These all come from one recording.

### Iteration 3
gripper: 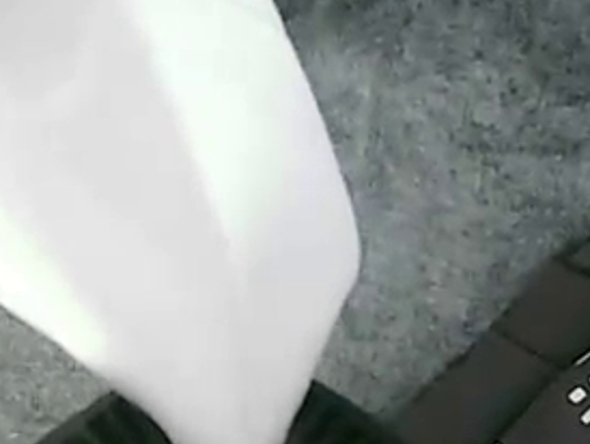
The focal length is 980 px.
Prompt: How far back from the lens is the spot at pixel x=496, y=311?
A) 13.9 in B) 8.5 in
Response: B) 8.5 in

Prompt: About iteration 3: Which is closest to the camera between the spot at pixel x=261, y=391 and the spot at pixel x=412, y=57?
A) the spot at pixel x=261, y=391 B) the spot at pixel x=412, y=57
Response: A) the spot at pixel x=261, y=391


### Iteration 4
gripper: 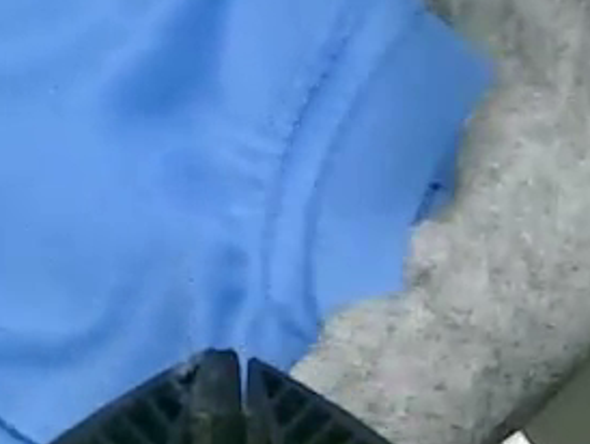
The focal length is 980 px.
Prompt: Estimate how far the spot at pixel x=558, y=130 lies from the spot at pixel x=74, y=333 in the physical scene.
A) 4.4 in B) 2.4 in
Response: A) 4.4 in

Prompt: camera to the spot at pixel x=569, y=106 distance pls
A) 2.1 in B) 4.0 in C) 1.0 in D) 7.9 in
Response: D) 7.9 in


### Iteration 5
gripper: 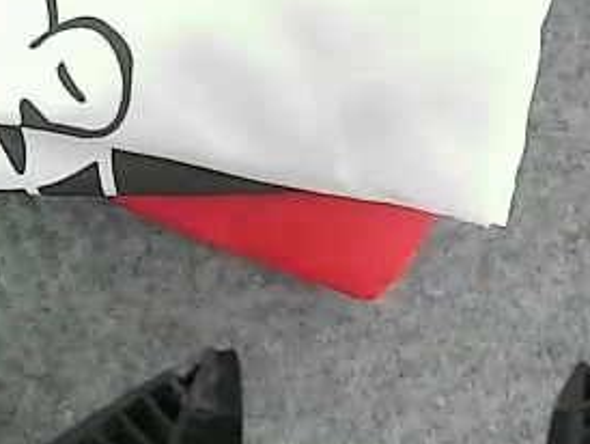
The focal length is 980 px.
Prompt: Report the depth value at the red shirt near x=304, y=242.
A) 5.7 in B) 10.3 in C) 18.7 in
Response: B) 10.3 in

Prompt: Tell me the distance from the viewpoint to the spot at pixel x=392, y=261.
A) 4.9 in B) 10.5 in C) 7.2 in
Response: B) 10.5 in

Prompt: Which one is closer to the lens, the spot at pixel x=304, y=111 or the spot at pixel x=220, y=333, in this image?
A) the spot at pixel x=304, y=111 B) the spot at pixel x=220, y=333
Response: A) the spot at pixel x=304, y=111

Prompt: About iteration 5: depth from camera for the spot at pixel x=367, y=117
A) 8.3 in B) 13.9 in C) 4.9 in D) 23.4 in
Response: A) 8.3 in

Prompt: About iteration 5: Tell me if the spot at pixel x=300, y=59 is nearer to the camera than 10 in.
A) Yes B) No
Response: A) Yes

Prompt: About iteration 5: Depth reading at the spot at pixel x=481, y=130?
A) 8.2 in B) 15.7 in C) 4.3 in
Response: A) 8.2 in

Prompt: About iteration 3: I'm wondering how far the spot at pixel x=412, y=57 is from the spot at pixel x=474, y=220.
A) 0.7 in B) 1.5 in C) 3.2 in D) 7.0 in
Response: B) 1.5 in

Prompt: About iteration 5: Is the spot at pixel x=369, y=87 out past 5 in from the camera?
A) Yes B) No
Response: A) Yes

